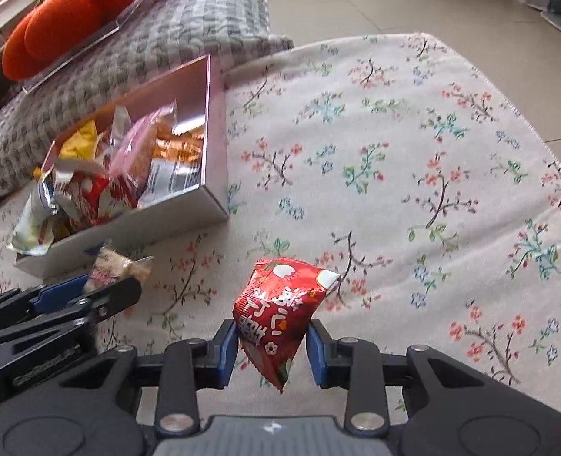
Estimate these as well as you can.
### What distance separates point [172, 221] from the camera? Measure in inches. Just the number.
9.6

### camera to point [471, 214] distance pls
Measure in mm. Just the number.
202

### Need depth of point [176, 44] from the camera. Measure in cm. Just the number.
34.0

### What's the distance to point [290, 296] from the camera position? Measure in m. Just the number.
0.130

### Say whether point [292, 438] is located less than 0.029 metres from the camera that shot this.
no

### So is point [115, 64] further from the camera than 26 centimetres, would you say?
yes

